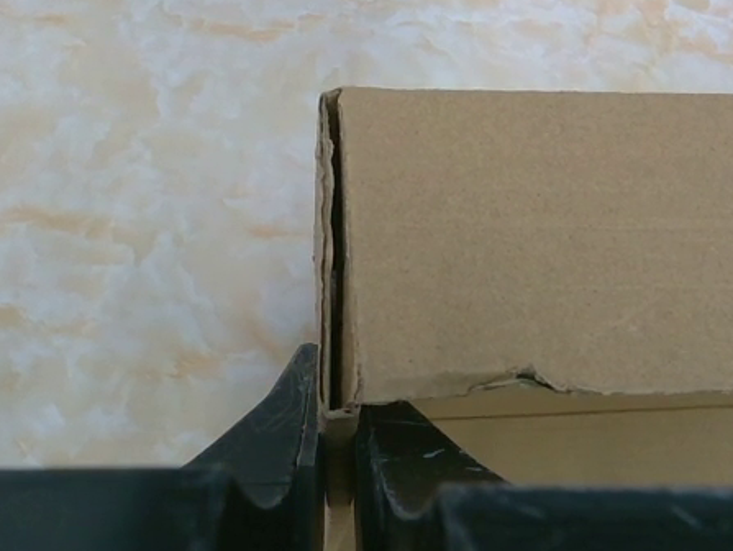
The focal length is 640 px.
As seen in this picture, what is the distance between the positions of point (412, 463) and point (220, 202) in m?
0.246

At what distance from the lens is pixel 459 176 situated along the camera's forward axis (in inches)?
4.04

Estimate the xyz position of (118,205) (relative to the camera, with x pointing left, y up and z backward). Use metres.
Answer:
(0.118, 0.033, -0.300)

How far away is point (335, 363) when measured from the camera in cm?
10.3

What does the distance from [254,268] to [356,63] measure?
0.455ft

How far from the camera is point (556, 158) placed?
10.6 centimetres

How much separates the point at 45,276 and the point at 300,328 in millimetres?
118

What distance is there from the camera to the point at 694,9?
40.7cm

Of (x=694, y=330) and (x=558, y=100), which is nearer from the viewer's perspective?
(x=694, y=330)

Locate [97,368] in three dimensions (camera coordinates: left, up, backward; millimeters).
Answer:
(114, -39, -265)

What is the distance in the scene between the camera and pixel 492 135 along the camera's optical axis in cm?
10.7

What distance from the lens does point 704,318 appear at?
9.3cm

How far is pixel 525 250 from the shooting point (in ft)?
0.317

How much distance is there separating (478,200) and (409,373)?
0.101 feet

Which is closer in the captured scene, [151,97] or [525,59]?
[151,97]

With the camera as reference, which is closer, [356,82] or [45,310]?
[45,310]

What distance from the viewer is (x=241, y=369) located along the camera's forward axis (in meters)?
0.272
